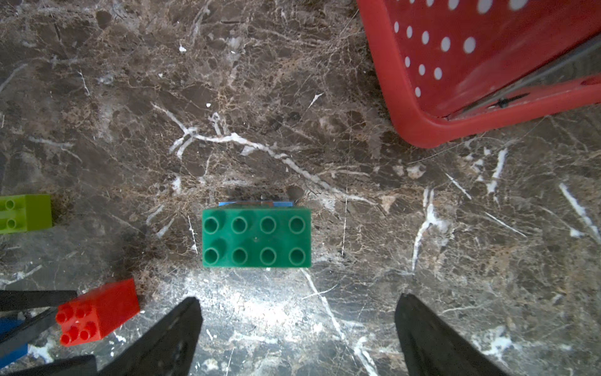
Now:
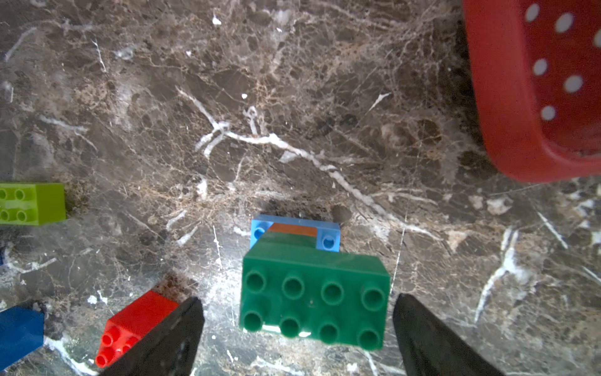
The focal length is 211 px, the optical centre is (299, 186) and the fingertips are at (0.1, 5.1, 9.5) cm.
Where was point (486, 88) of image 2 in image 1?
[384, 81]
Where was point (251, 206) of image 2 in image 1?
[219, 195]
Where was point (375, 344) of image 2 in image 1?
[301, 261]
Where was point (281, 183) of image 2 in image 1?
[243, 172]
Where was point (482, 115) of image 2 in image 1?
[386, 101]
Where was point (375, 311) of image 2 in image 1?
[300, 234]
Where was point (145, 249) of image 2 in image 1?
[127, 245]
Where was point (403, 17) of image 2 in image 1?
[326, 37]
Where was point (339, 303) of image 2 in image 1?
[273, 232]
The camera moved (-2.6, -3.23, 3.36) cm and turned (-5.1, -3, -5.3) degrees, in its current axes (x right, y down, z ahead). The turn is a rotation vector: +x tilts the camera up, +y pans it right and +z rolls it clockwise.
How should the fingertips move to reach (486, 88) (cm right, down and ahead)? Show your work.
Same point in image 1: (384, 81)
Lens distortion: small
Without the rotation = (384, 81) rotated by (5.1, 3, 5.3) degrees = (413, 63)
Parallax in x = 413 − 486 = -73 px
Pixels from centre = 413 − 299 = 114 px
Depth = (focal length × move right − pixels from centre × move ahead) / parallax = (211 × (-2.6) − 114 × 3.36) / (-73) = (-548.6 − 383.04) / (-73) = -931.64 / (-73) = 12.8 cm
Right of the camera ≈ 11.4 cm
Down from the camera ≈ -5.6 cm
Offset = (right, down, depth) − fingertips = (11.4, -5.6, 12.8) − (0.1, 5.1, 9.5) = (11.3, -10.7, 3.3) cm
Between the fingers? no
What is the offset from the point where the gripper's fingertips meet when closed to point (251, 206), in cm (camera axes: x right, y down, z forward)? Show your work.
Same point in image 1: (219, 195)
Lens distortion: small
Without the rotation = (219, 195) rotated by (5.1, 3, 5.3) degrees = (232, 169)
Parallax in y = 169 − 206 = -37 px
Pixels from centre = 169 − 186 = -17 px
Depth = (focal length × move down − pixels from centre × move ahead) / parallax = (211 × (-3.23) − (-17) × 3.36) / (-37) = (-681.53 − (-57.12)) / (-37) = -624.41 / (-37) = 16.9 cm
Right of the camera = (x − centre x) × depth / focal length = (251 − 299) × 16.9 / 211 = -3.8 cm
Down from the camera = (y − centre y) × depth / focal length = (206 − 186) × 16.9 / 211 = 1.6 cm
Offset = (right, down, depth) − fingertips = (-3.8, 1.6, 16.9) − (0.1, 5.1, 9.5) = (-3.9, -3.5, 7.4) cm
Between the fingers? no
